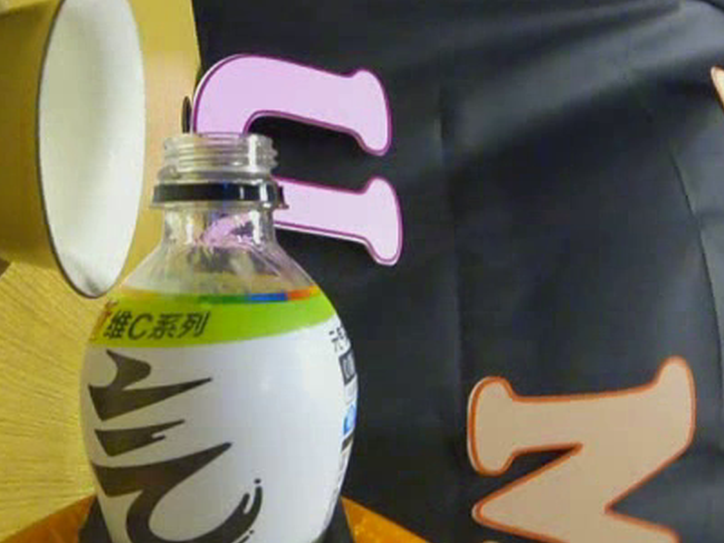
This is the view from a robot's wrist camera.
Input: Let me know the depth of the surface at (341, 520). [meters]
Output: 0.13 meters
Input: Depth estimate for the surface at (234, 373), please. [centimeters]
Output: 10 centimeters
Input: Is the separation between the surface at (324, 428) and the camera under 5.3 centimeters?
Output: no
